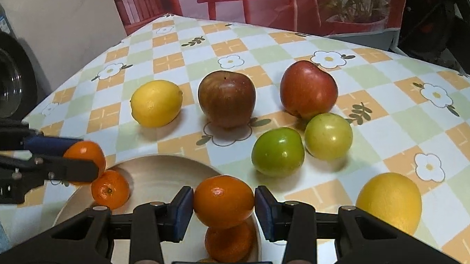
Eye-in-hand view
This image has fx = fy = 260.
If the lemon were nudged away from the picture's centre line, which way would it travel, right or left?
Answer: left
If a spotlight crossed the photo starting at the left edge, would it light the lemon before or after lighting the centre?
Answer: before
